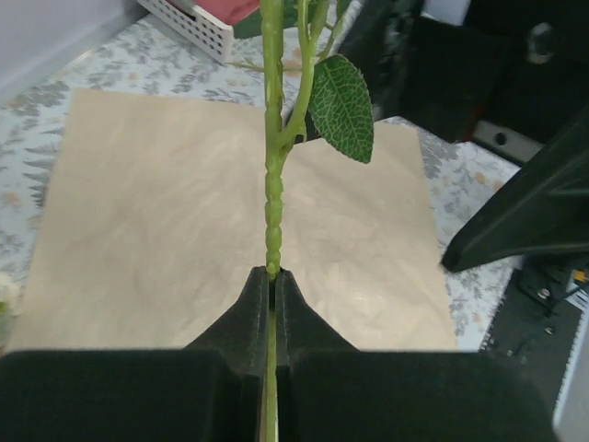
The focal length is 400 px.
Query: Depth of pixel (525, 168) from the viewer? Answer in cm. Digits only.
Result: 11.9
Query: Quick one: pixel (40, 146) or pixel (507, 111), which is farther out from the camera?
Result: pixel (40, 146)
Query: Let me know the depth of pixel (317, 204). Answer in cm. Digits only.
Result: 57.0
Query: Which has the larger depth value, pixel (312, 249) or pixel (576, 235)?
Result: pixel (312, 249)
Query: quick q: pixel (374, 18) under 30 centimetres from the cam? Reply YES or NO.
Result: YES
